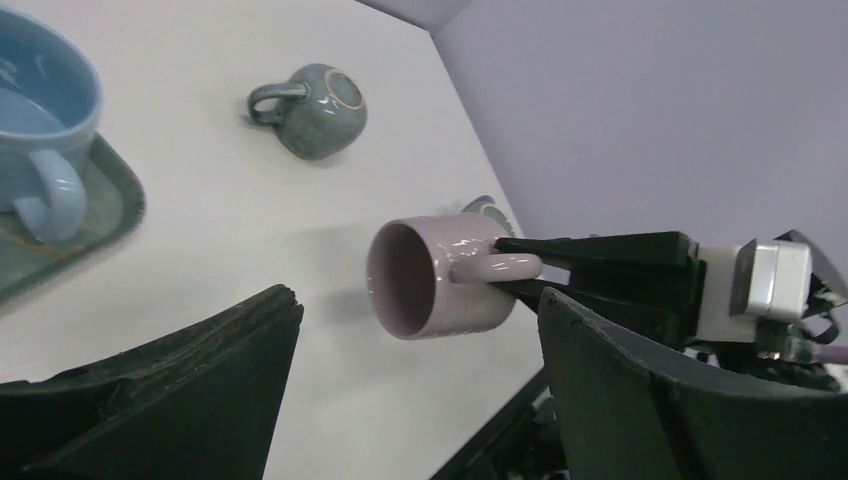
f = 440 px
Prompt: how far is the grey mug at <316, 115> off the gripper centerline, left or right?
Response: Should be 116 mm left.

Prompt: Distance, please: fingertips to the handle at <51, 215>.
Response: approx 243 mm

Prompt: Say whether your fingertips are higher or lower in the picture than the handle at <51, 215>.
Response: The fingertips are lower in the picture.

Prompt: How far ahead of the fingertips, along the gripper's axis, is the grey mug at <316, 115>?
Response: About 305 mm along the axis.

